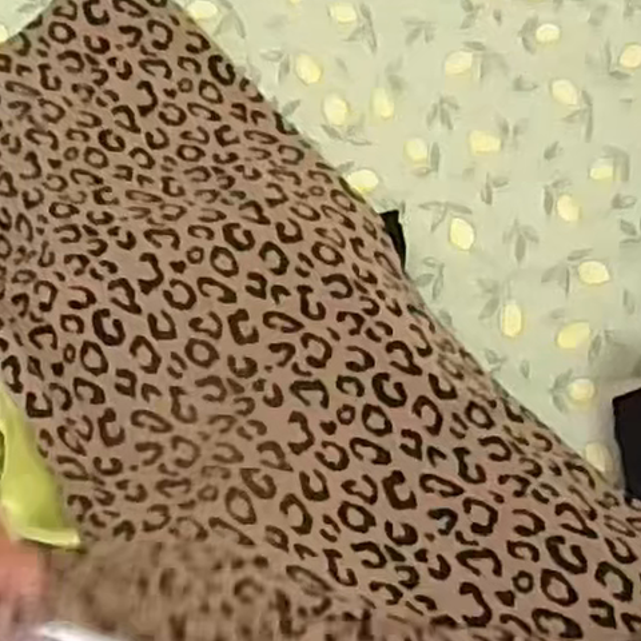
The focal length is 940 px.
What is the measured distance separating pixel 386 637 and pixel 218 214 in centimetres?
35.3

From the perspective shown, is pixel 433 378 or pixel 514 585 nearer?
pixel 514 585

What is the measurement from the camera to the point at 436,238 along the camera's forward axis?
784 mm

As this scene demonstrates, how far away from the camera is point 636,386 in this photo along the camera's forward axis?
73.2 centimetres

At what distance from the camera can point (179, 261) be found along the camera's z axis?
69.3 cm

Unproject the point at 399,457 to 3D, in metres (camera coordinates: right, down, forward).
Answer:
(0.054, 0.093, 0.626)

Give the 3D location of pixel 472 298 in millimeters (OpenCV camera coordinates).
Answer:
(127, -18, 772)

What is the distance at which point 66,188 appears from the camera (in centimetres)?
74.9

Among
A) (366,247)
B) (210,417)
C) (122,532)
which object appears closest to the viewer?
(122,532)

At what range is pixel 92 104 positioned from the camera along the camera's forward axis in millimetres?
803

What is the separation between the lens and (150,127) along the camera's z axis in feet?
2.612

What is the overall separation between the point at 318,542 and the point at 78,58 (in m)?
0.470

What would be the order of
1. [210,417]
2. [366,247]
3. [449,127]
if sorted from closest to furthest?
[210,417] < [366,247] < [449,127]

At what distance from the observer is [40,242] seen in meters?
0.719

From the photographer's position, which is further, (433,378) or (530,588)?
(433,378)

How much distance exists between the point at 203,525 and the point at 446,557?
0.516 ft

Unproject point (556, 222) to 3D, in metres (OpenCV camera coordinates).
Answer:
(0.199, -0.082, 0.780)

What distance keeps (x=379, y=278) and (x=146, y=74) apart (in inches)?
11.05

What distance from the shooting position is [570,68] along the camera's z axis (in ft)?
2.703

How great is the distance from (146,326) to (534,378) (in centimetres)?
30.9

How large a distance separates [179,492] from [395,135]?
14.69 inches

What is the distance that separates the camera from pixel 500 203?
789 mm
